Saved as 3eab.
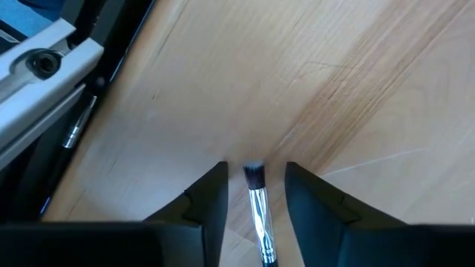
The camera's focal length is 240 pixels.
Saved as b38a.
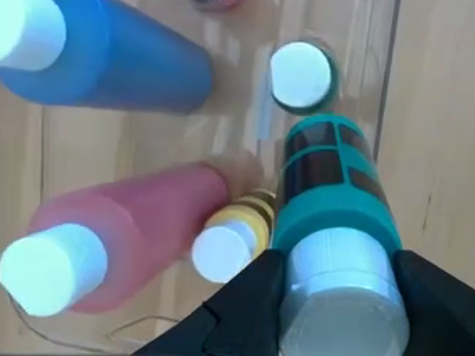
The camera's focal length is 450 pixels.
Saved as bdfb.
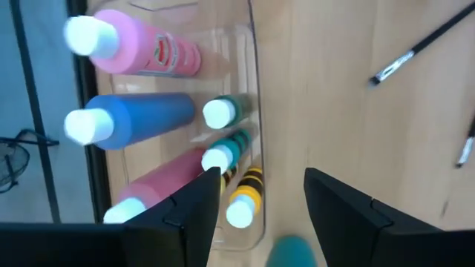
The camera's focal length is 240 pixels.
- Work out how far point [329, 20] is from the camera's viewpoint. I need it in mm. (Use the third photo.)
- 277 mm.
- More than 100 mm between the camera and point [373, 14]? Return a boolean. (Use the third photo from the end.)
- False
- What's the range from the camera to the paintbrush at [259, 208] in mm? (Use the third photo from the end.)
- Somewhere near 102 mm.
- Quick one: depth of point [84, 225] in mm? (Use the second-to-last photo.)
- It's roughly 170 mm from the lens.
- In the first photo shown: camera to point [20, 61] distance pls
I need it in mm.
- About 70 mm from the camera.
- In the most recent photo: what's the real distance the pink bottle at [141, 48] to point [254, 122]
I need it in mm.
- Best guess: 166 mm.
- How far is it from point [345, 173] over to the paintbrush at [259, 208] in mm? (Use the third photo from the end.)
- About 38 mm apart.
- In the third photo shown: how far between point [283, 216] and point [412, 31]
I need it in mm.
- It's about 271 mm.
